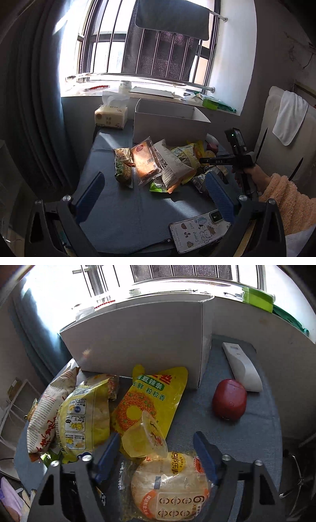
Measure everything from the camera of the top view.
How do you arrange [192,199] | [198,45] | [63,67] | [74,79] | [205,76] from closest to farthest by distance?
[192,199]
[63,67]
[74,79]
[198,45]
[205,76]

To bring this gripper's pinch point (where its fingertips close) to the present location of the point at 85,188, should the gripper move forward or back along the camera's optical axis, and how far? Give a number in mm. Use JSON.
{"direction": "back", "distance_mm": 55}

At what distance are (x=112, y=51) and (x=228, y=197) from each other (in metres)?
1.09

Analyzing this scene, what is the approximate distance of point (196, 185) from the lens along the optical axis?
11.54 inches

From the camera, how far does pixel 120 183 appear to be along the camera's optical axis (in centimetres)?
28.4

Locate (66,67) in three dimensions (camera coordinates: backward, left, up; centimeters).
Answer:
(-51.8, 56.8, 43.7)

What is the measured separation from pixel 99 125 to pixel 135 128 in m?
0.20

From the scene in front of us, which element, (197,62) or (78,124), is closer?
(78,124)

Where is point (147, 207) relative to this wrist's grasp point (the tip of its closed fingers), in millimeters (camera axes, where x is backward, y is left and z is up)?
(-111, 18, -123)

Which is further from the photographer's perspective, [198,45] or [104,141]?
[198,45]

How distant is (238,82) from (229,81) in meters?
0.12

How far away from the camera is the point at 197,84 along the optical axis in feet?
3.31

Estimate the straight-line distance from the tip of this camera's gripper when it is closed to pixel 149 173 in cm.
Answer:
16.7

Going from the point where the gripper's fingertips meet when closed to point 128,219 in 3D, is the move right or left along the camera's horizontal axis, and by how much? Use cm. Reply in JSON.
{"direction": "left", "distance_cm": 5.6}

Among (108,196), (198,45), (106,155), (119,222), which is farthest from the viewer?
(198,45)

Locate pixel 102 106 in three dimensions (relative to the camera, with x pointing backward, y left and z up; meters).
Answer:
(-0.504, 0.241, 0.137)

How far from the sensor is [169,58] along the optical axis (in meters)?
0.86

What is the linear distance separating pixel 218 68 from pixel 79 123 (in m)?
1.23

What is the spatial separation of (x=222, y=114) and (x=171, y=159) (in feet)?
1.98

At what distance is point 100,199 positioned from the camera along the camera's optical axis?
0.23 meters

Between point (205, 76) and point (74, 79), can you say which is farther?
point (205, 76)

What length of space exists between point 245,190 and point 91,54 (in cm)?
130.7

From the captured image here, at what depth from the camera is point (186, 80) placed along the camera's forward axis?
3.299ft

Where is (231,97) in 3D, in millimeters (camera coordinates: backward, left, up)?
(-806, -616, 323)

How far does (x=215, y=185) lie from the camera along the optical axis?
0.09 metres

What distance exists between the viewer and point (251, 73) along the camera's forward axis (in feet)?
1.86

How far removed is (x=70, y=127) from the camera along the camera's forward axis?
0.57 metres
